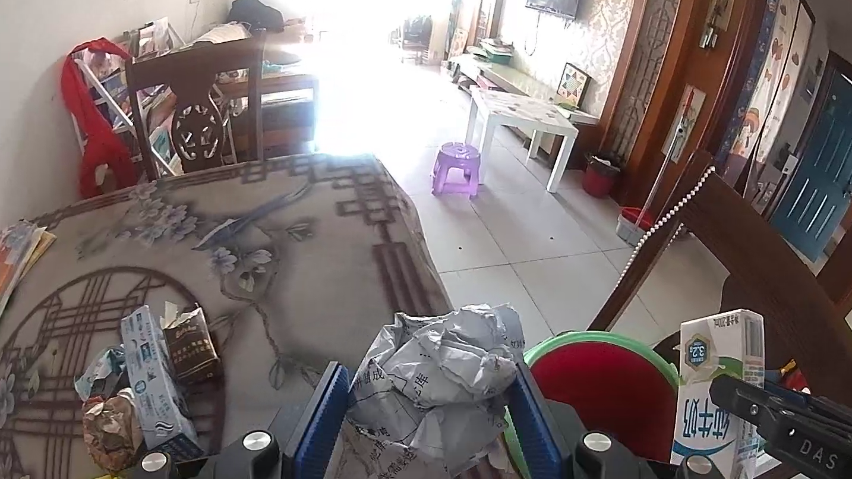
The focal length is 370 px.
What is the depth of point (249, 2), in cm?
229.2
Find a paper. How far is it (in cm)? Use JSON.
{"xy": [429, 386], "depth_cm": 10.3}
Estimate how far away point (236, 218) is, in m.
0.47
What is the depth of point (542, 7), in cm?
237.5
